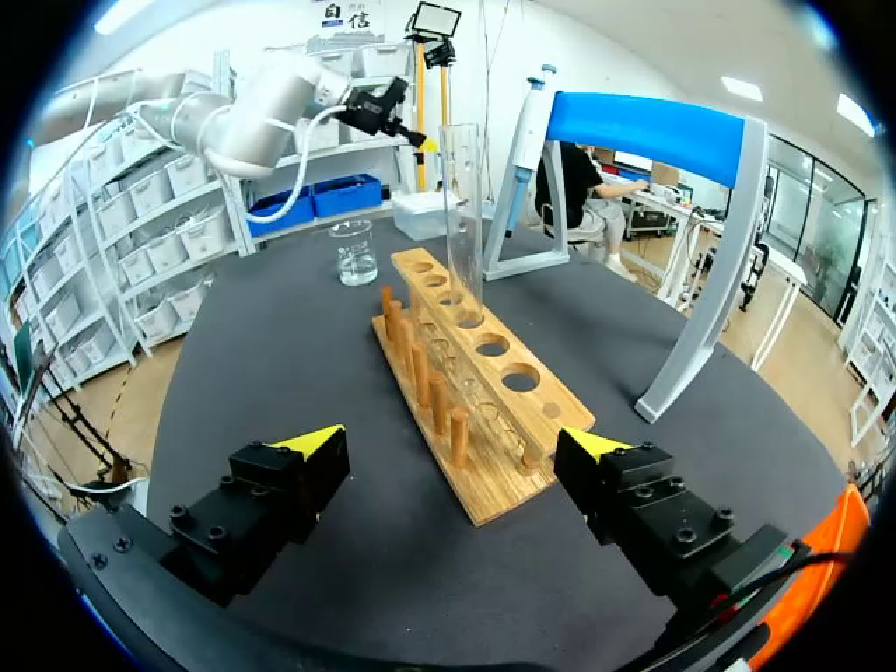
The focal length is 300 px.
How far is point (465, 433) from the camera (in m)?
0.161
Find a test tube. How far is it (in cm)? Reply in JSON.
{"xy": [462, 181], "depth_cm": 13.6}
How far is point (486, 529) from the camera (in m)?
0.160
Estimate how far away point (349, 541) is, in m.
0.150
